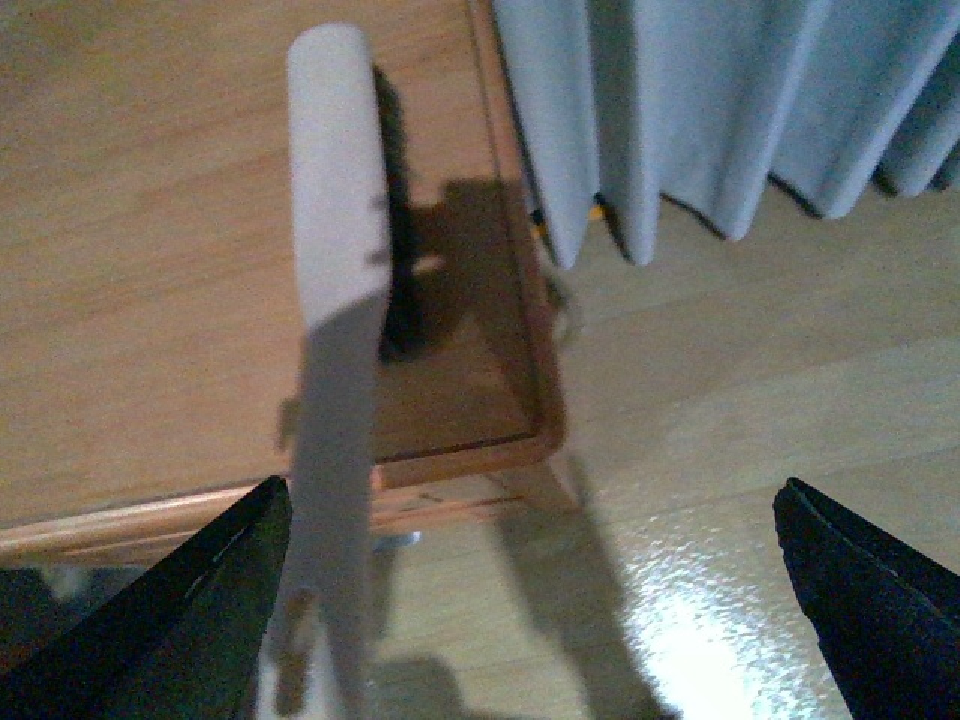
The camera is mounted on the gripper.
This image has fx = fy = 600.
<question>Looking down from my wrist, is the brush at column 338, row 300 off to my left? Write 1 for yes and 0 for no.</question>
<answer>1</answer>
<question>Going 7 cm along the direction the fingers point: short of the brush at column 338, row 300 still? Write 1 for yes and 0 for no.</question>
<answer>1</answer>
